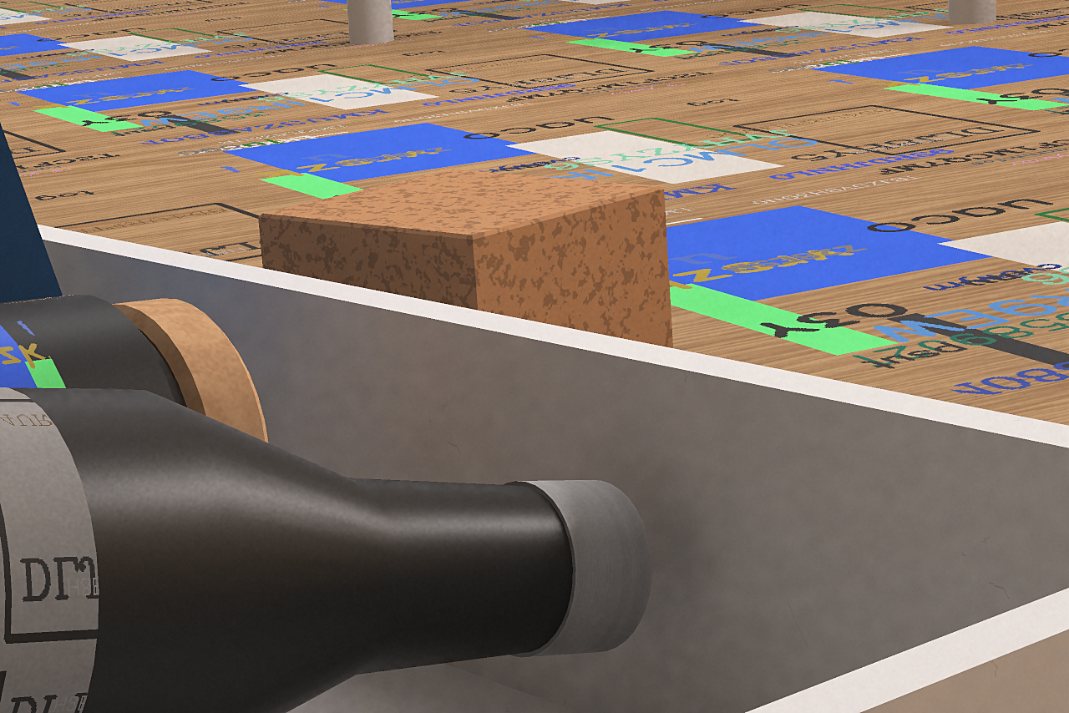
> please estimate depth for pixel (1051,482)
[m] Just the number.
0.401
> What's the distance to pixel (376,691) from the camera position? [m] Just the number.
0.523
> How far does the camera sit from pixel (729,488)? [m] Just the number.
0.459
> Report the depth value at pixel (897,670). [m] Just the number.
0.311
